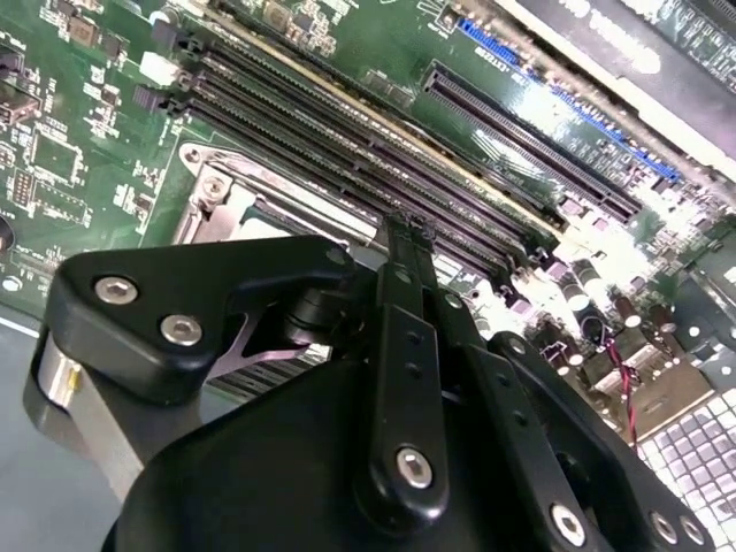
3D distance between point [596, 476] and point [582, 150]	11.3cm
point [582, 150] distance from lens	15.8cm
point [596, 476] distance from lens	8.8cm
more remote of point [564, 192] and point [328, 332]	point [564, 192]
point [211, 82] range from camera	14.9cm
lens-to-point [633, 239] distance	17.7cm
